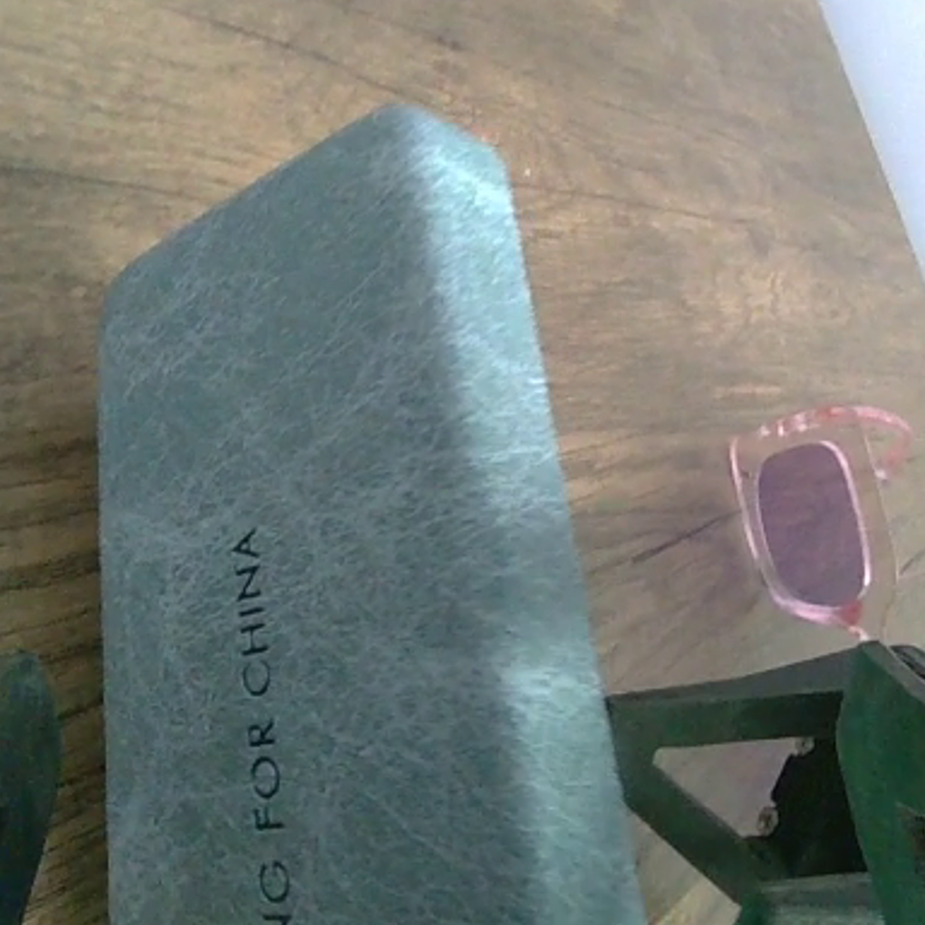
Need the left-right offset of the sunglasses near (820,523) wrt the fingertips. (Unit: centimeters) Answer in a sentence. Measured sideways from the fingers, the position of the sunglasses near (820,523) is 12cm right.
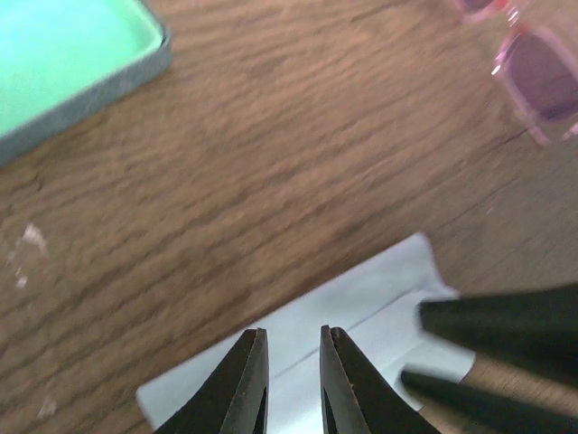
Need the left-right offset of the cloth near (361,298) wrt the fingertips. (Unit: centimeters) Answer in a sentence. Measured sideways from the fingers, the position of the cloth near (361,298) is 3cm right.
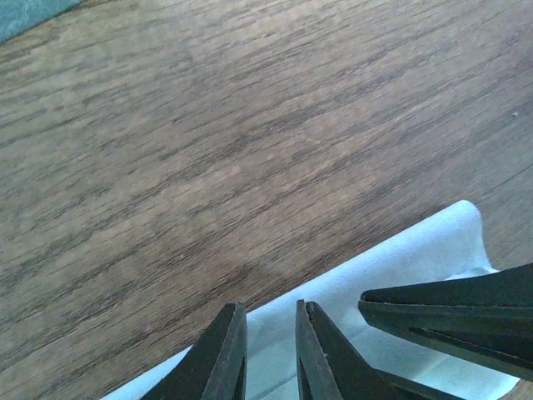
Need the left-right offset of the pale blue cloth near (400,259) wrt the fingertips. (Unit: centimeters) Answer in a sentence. Measured sideways from the fingers, the position of the pale blue cloth near (400,259) is 4cm right.
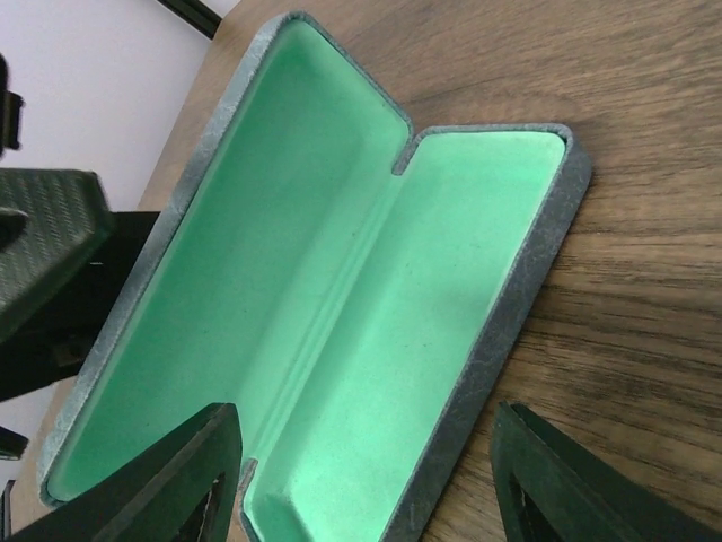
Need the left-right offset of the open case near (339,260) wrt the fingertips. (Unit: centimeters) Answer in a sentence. Measured sideways from the fingers, the position of the open case near (339,260) is 1cm left.
